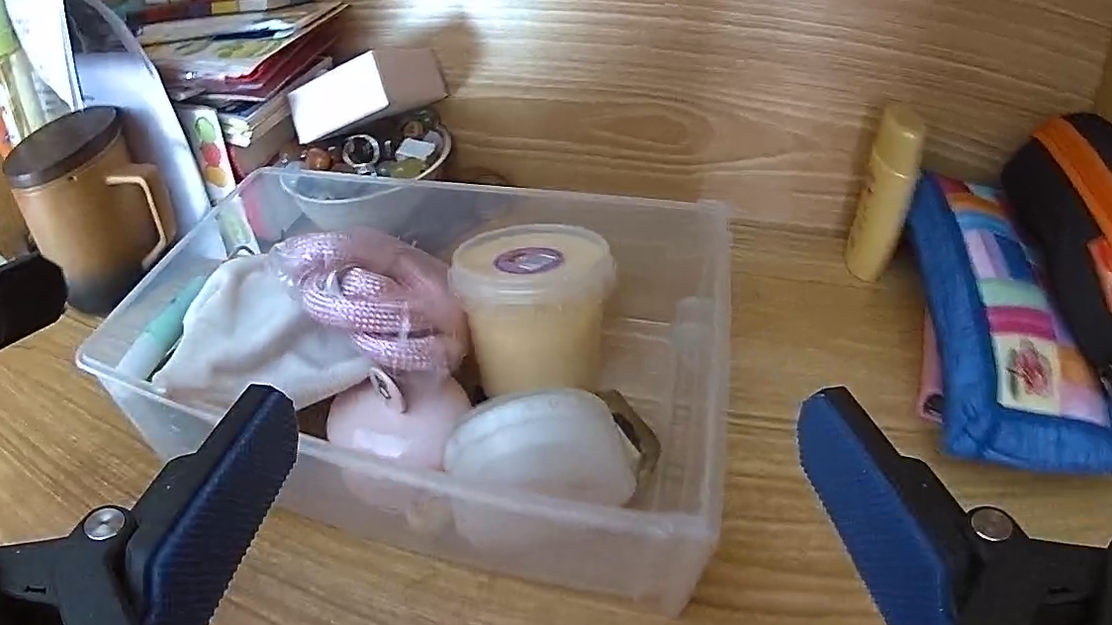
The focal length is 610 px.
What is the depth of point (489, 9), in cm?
36.5
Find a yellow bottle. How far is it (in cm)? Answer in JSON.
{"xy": [885, 191], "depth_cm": 30.2}
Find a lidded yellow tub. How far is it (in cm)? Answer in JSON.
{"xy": [534, 301], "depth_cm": 22.9}
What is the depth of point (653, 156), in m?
0.389
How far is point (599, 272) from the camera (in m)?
0.243
